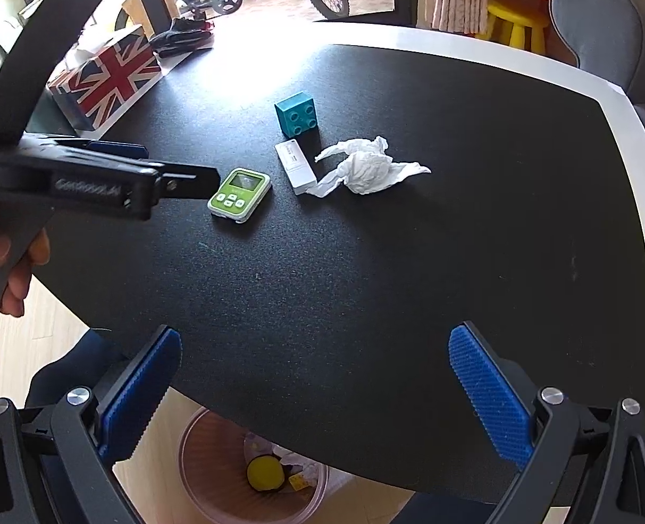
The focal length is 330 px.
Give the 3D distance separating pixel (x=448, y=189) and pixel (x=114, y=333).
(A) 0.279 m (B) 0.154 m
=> A
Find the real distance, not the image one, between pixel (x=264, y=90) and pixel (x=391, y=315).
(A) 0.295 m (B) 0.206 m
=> A
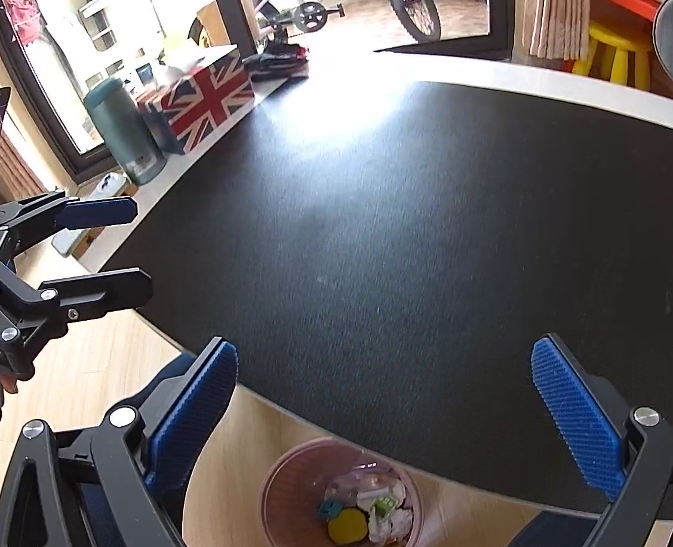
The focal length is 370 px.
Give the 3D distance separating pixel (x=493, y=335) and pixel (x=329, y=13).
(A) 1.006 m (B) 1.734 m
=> B
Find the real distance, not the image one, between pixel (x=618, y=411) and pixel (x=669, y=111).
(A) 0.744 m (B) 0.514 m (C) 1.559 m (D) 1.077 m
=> B
